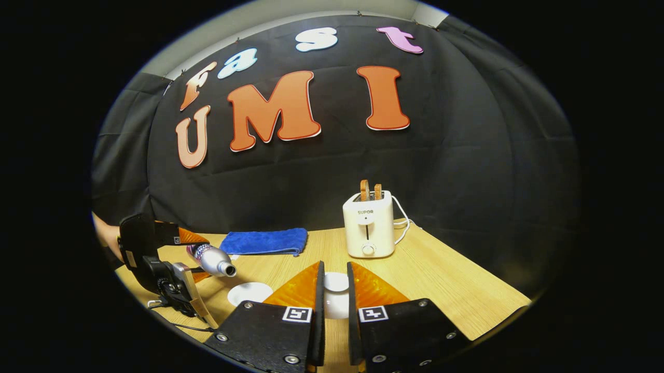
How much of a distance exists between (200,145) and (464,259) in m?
1.004

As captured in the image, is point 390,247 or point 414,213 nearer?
point 390,247

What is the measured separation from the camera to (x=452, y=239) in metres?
0.509

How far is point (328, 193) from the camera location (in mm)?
579

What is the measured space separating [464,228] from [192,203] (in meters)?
1.198

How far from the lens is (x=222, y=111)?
495mm

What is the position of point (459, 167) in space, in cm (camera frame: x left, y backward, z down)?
(-45.6, -46.1, -9.9)

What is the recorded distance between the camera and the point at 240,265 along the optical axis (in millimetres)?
377

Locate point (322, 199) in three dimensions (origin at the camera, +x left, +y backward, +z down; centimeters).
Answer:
(3.5, -58.6, 3.2)

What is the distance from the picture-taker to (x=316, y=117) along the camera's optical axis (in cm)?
50.4

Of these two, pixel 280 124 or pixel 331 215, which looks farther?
pixel 331 215

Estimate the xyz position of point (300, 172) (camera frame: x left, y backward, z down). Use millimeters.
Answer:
(113, -561, -75)

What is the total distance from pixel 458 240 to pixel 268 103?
92.5 centimetres

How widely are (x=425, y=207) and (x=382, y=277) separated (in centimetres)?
40.8

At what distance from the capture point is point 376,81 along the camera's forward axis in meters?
0.441

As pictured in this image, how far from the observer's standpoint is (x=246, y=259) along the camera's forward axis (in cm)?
41.6

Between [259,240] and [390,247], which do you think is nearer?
[390,247]

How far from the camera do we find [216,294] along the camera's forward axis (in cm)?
22.6

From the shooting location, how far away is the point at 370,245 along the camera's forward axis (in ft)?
1.171

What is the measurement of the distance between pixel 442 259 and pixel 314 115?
59.6cm

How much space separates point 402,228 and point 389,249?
191 mm

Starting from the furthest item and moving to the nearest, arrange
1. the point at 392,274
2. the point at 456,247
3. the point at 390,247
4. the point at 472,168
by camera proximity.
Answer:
1. the point at 456,247
2. the point at 472,168
3. the point at 390,247
4. the point at 392,274

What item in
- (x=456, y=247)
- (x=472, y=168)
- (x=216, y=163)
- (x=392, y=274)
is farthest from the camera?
(x=216, y=163)
